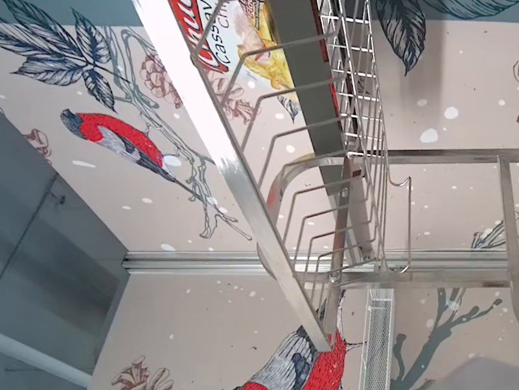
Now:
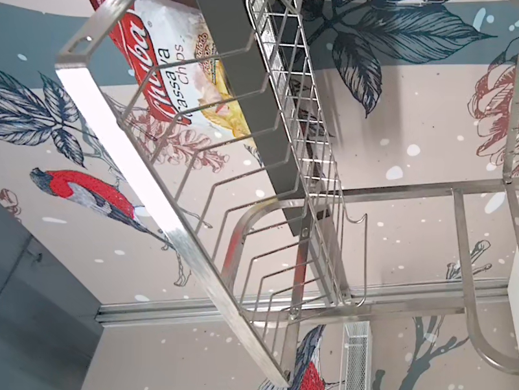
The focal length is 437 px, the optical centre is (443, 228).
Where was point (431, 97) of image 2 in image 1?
[476, 56]
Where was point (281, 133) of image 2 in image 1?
[328, 86]
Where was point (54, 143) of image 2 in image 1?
[84, 85]
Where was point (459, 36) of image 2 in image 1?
out of view
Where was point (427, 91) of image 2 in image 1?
[472, 50]
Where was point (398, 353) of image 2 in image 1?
[420, 319]
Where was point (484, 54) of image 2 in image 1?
out of view
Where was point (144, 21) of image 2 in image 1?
out of view
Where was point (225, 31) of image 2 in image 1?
out of view
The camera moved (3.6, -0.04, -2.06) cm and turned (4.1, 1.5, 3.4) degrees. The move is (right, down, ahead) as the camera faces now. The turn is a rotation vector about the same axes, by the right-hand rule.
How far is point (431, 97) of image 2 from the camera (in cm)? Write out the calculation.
Match in image 1: (476, 56)
Lens distortion: small, but non-square pixels can throw off triangulation
Depth by eye ≈ 66.8 cm
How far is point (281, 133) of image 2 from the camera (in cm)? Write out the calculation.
Match in image 1: (328, 86)
Lens distortion: small, but non-square pixels can throw off triangulation
Depth by eye ≈ 48.5 cm
